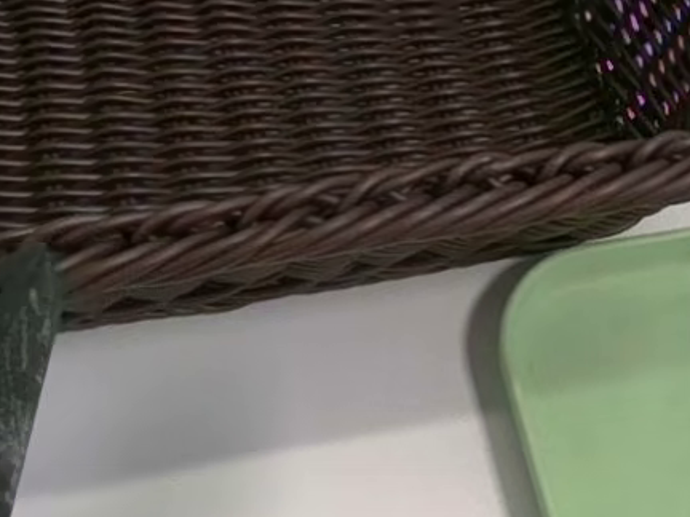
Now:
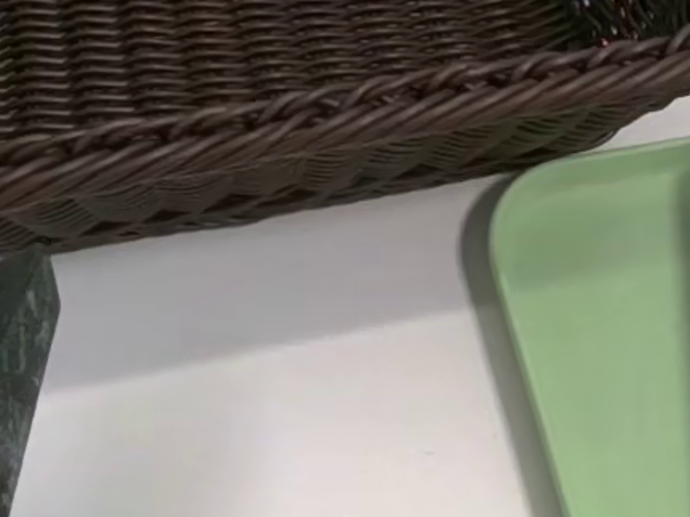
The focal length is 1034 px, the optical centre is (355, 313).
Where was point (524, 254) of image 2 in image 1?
[539, 353]
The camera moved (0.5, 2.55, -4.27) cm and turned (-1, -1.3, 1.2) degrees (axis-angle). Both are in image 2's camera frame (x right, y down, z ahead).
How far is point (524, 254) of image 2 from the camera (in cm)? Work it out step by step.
Match in image 1: (539, 353)
Lens distortion: small
Corrected for the turn = (539, 353) rotated by (1, 1.3, -1.2) degrees = (564, 331)
Parallax in y = 331 - 254 = 77 px
Pixels from centre = 331 - 313 = 18 px
Depth = (focal length * move down - pixels from centre * move ahead) / parallax = (1034 * 2.55 - 18 * (-4.27)) / 77 = (2636.7 - (-76.86)) / 77 = 2713.56 / 77 = 35.2 cm
